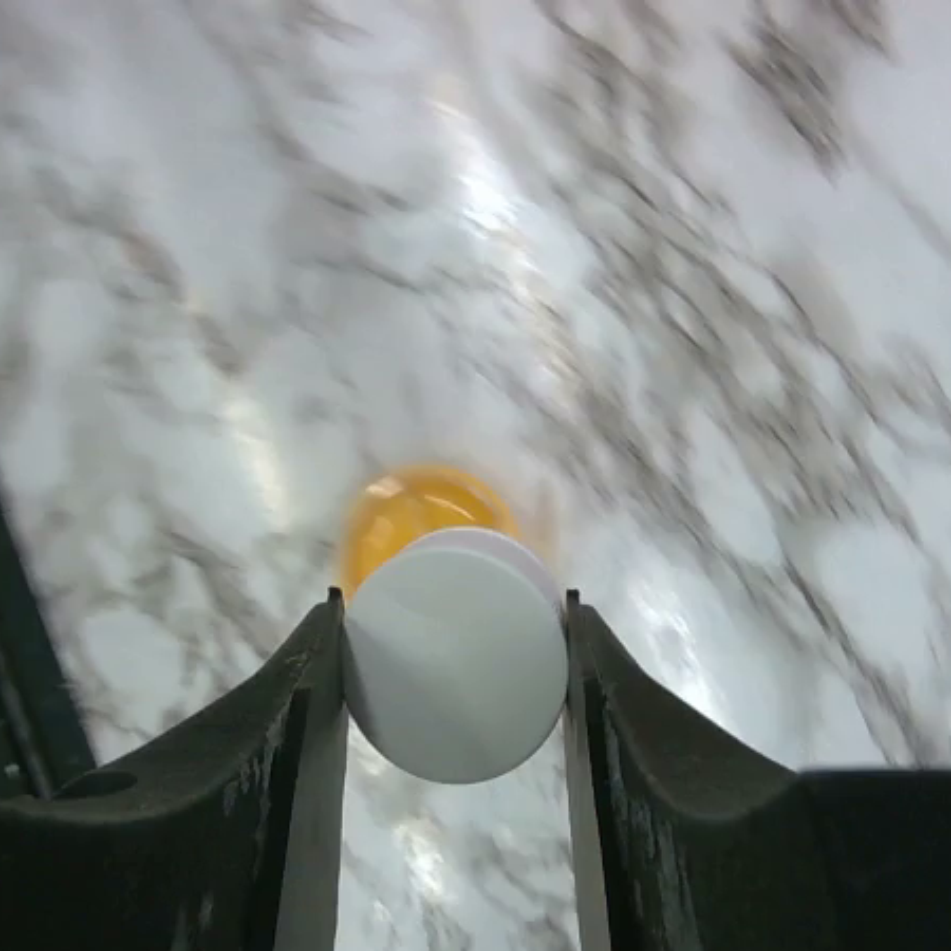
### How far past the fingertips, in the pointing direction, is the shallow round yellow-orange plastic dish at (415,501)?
~14.2 centimetres.

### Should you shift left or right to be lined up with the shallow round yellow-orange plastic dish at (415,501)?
Left.

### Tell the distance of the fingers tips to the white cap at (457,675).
~1.8 centimetres.

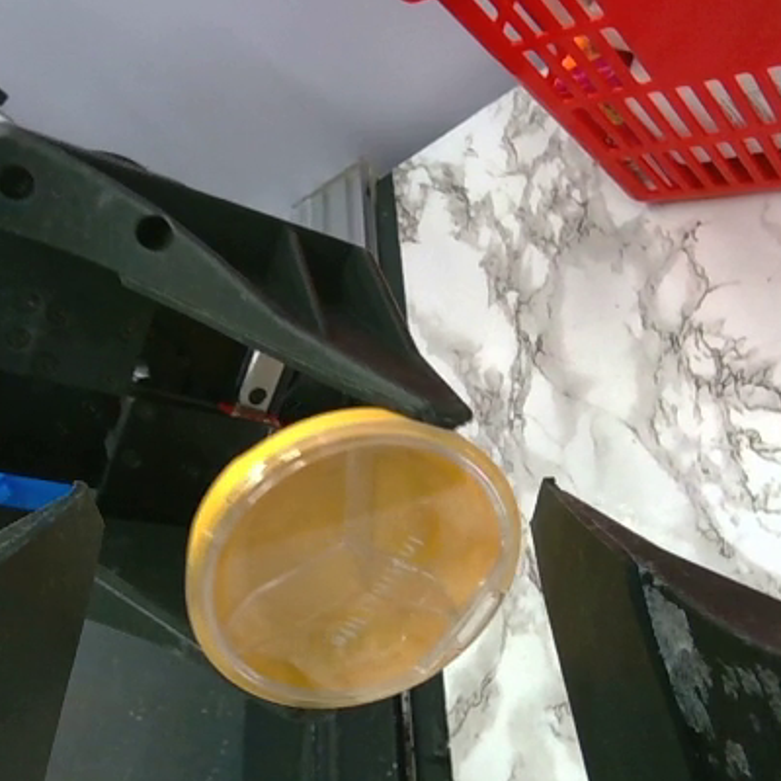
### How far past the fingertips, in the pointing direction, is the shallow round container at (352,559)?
~0.6 centimetres.

